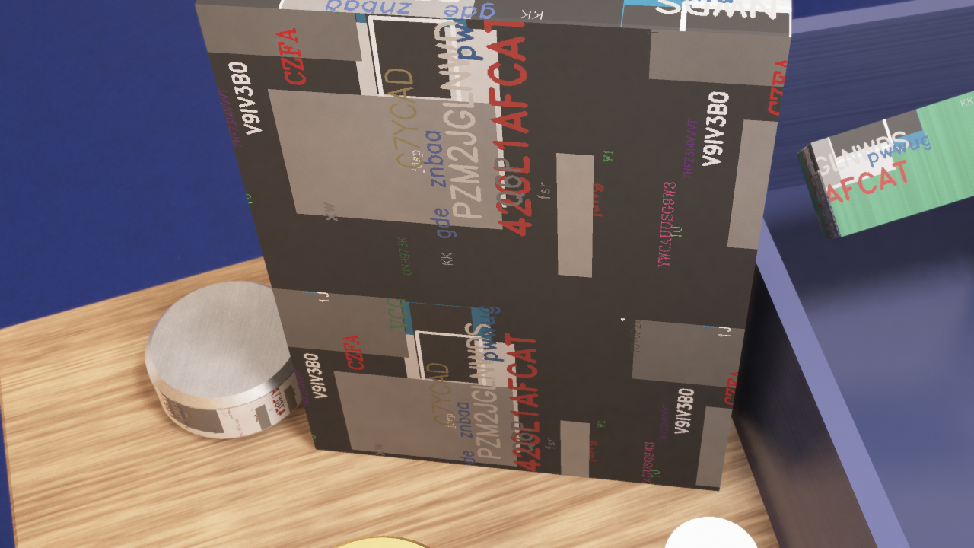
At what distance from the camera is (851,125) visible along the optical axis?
73.9 centimetres

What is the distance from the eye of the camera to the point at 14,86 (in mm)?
2348

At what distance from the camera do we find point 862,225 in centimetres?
59.7

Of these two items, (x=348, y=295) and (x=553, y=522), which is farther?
(x=553, y=522)

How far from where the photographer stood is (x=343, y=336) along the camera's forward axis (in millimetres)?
588

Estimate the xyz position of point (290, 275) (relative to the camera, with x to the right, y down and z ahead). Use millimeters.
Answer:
(-85, 0, 560)

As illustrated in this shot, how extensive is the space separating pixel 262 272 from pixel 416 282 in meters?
0.222

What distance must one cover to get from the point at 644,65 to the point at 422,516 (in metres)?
0.286

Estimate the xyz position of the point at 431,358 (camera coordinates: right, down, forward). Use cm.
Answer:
(-2.6, 3.9, 59.1)

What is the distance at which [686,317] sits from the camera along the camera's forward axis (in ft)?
1.775

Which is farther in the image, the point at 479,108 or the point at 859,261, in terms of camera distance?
the point at 859,261

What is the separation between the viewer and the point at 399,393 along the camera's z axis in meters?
0.616

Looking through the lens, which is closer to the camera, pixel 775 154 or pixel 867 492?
pixel 867 492

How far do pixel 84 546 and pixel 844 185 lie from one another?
1.330 ft

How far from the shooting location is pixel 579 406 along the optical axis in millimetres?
601

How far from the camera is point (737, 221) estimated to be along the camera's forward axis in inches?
19.43

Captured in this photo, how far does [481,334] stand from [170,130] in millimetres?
1785
